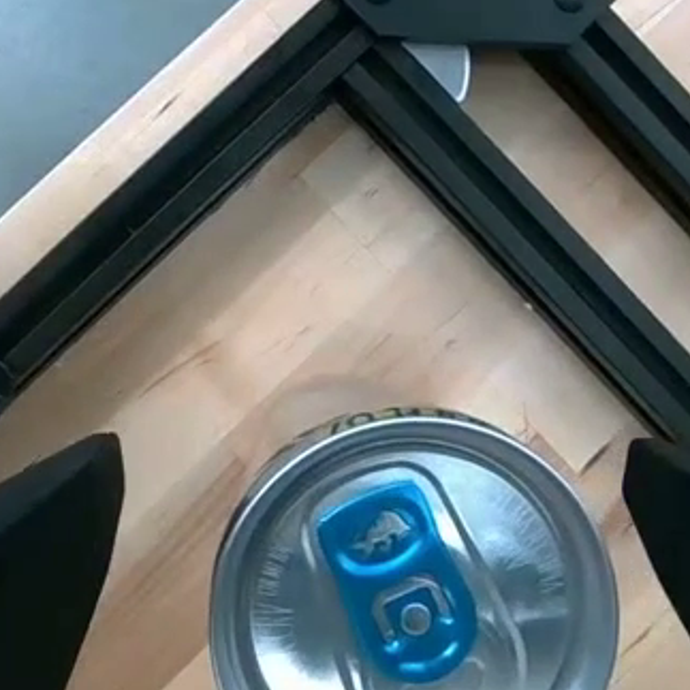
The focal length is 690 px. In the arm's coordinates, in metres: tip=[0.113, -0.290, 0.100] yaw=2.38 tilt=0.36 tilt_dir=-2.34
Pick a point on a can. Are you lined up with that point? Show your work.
Can: pixel (411, 579)
Going straight down, the gripper lands at: (394, 461)
Gap right in the image ≈ 0.001 m
Gap up in the image ≈ -0.013 m
Image right, in the arm's axes = (cos(yaw), sin(yaw)) = (cos(2.38), sin(2.38)) = (-0.724, 0.690)
Image up, in the arm's axes = (-sin(yaw), cos(yaw)) = (-0.690, -0.724)
Move = gap right × image right + gap up × image up = 0.001 × (-0.724, 0.690) + (-0.013) × (-0.690, -0.724) = (0.008, 0.010) m
New position = tip + move = (0.113, -0.290) + (0.008, 0.010) = (0.121, -0.280) m
Length of the move = √(0.008² + 0.010²) = 0.013 m
Lined up (within 0.02 m)? 0.013 < 0.02, so yes
